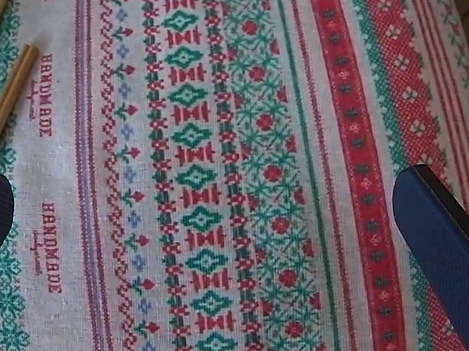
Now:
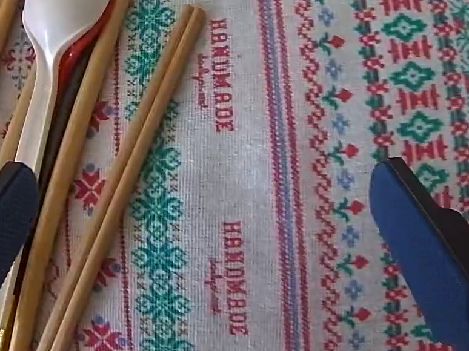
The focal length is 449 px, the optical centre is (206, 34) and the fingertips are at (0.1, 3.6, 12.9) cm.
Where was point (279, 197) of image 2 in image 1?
[80, 185]
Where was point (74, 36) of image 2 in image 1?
out of view
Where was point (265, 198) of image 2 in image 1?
[71, 186]
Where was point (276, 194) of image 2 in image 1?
[78, 183]
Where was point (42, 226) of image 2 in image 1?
out of view
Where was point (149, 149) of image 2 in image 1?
out of view
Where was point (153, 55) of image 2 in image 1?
[2, 81]
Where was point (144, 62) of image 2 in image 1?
out of view
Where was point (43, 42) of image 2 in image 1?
out of view
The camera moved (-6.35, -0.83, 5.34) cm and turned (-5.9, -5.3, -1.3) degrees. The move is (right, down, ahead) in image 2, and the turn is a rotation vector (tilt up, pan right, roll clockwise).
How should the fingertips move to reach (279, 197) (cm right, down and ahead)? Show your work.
Match in image 1: (80, 185)
Lens distortion: too large to triangulate
Depth: about 14.1 cm
Right of the camera: about 2.4 cm
Down from the camera: about 5.4 cm
From the fingertips = (right, down, depth) - fingertips = (2.4, 5.4, 14.1) - (0.1, 3.6, 12.9) = (2.3, 1.8, 1.2) cm
Between the fingers? no
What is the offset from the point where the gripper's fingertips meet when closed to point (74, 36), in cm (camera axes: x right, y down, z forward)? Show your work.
Match in image 1: out of view, so can't triangulate
Depth: about 15.4 cm
Right of the camera: about -4.7 cm
Down from the camera: about 0.1 cm
From the fingertips = (right, down, depth) - fingertips = (-4.7, 0.1, 15.4) - (0.1, 3.6, 12.9) = (-4.8, -3.5, 2.5) cm
Between the fingers? no
